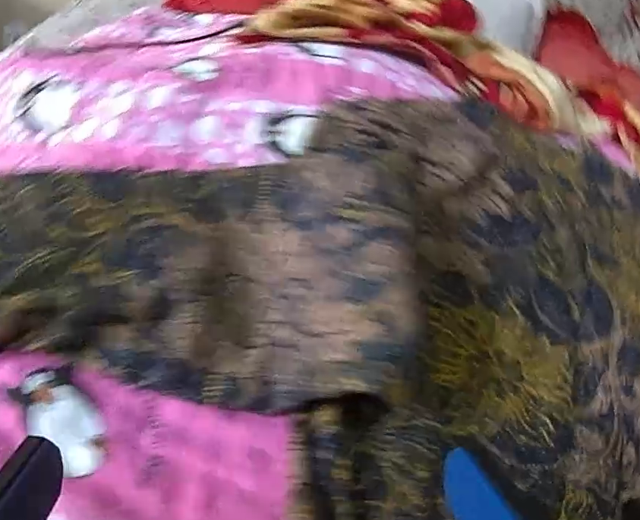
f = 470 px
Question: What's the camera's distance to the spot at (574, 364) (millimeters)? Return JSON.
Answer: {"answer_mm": 238}

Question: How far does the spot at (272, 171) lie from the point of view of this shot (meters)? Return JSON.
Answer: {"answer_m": 0.255}

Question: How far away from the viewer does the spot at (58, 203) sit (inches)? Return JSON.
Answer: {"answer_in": 7.9}

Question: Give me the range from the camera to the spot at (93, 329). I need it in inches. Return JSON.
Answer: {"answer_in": 6.8}

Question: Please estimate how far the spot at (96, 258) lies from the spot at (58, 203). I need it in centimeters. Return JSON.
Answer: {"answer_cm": 4.2}

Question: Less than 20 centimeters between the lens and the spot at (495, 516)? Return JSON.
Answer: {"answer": true}

